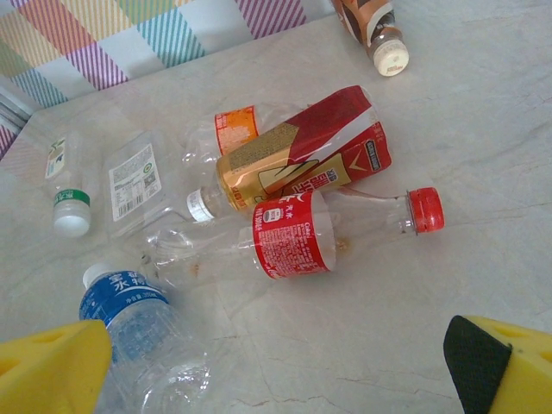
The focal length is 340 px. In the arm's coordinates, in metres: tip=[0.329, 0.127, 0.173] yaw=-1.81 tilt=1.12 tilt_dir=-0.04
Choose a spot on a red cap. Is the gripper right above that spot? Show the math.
Red cap: at (428, 215)
Going straight down, the gripper lands at: (374, 398)
Error right in the picture ≈ 0.059 m
Error up in the picture ≈ 0.097 m
Picture right, in the arm's axes = (cos(yaw), sin(yaw)) = (cos(-1.81), sin(-1.81)) = (-0.237, -0.972)
Picture up, in the arm's axes = (-sin(yaw), cos(yaw)) = (0.972, -0.237)
Move = error right × picture right + error up × picture up = 0.059 × (-0.237, -0.972) + 0.097 × (0.972, -0.237) = (0.080, -0.080) m
Goal = tip + move = (0.329, 0.127) + (0.080, -0.080) = (0.409, 0.047) m
Length of the move = √(0.080² + (-0.080)²) = 0.113 m
Lined up (within 0.02 m)? 0.113 ≥ 0.02, so no
